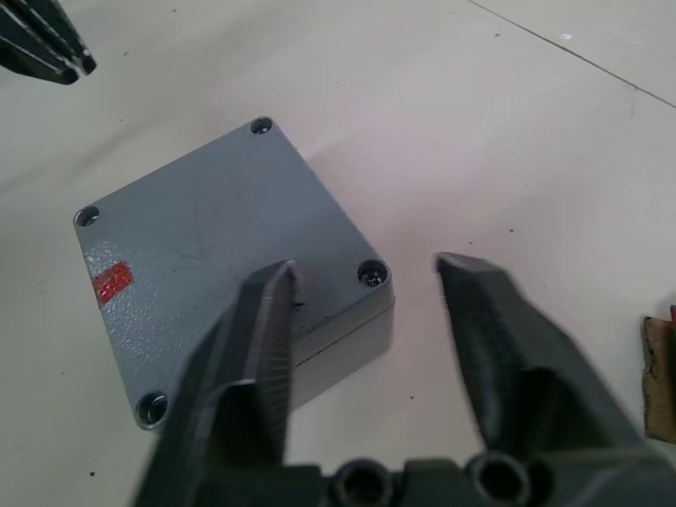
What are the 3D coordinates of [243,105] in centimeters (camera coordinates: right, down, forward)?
(-5.1, -7.7, 22.2)

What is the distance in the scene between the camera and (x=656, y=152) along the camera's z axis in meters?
0.18

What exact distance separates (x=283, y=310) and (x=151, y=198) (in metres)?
0.06

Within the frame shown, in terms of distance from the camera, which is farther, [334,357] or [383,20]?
[383,20]

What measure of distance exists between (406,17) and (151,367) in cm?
23.9

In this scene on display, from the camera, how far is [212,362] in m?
0.07

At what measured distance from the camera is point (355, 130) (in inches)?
8.00

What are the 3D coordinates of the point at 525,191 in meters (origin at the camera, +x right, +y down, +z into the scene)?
(0.079, -0.024, 0.174)

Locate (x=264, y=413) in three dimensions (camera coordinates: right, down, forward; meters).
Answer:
(-0.011, 0.026, 0.064)

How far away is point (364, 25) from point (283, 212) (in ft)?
0.60

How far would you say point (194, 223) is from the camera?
118 mm

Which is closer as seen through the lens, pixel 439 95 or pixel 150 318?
pixel 150 318

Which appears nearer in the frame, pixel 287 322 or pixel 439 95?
pixel 287 322

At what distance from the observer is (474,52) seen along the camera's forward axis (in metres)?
0.22

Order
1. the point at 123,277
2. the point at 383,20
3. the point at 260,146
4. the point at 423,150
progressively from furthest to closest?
the point at 383,20, the point at 423,150, the point at 260,146, the point at 123,277

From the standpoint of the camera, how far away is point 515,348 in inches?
2.50

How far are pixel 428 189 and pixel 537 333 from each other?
0.12m

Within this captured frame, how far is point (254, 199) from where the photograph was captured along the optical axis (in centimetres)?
12.0

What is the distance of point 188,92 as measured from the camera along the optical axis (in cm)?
23.4

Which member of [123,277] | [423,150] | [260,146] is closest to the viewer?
[123,277]

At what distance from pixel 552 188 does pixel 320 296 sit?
4.92 inches

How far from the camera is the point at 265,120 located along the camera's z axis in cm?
13.8
